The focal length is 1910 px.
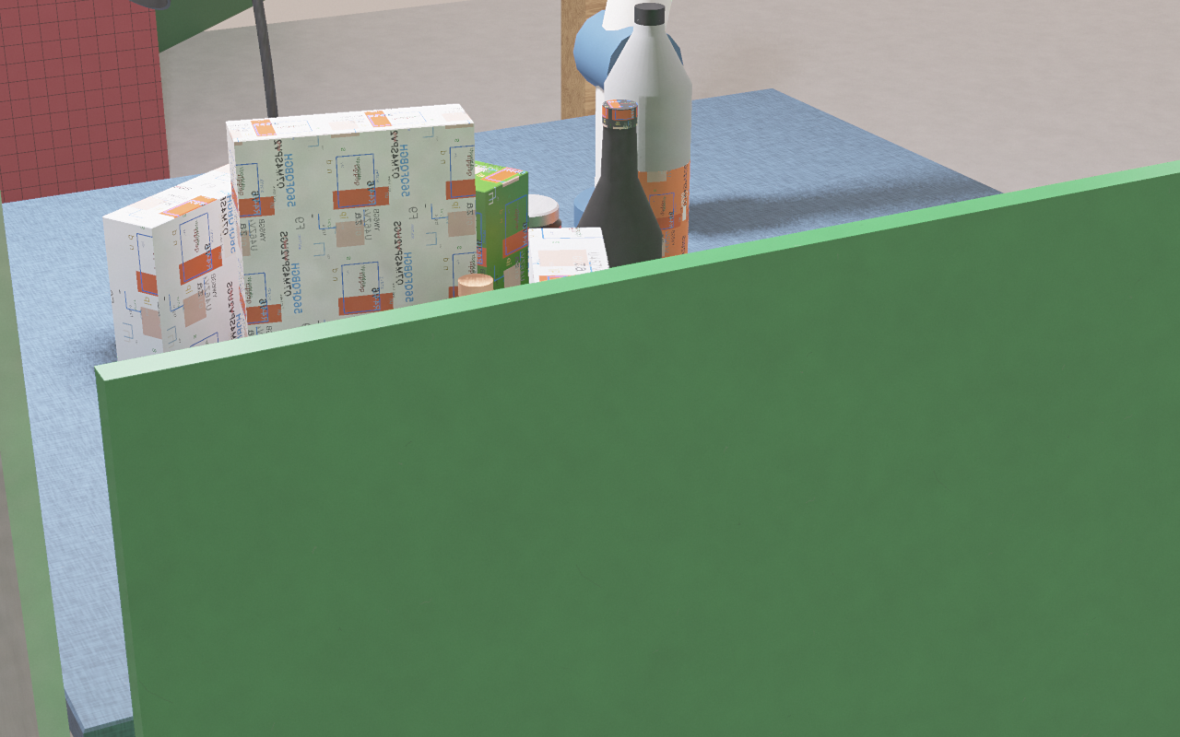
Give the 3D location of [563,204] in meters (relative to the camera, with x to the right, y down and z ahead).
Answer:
(-0.031, -0.195, 2.270)

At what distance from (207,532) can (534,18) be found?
5440 millimetres

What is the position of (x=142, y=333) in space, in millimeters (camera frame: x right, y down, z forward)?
(-398, -32, 1697)

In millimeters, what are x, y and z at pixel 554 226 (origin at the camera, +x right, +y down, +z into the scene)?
(-36, -144, 1935)

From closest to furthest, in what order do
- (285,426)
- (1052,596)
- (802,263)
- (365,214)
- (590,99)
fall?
(285,426), (802,263), (1052,596), (365,214), (590,99)

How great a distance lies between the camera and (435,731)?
3.762ft

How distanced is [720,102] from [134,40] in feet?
7.666

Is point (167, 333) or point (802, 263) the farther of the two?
point (167, 333)

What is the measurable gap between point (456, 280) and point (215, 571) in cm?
68.0

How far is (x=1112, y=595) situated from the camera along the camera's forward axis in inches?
55.22

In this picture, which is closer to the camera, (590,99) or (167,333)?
(167,333)

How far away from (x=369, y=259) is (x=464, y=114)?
0.149 metres

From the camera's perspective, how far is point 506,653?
3.775 ft

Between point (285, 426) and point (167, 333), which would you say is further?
point (167, 333)

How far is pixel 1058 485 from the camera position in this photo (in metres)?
1.330

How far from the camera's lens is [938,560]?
1300 millimetres

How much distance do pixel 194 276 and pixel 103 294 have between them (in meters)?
0.337

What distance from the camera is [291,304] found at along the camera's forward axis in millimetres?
1646

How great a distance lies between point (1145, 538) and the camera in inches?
54.98

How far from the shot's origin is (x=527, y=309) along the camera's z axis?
106.6 cm

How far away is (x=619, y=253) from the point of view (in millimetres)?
1615

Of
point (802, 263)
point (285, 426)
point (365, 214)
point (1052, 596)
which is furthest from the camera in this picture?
point (365, 214)

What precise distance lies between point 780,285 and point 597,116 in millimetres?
1022
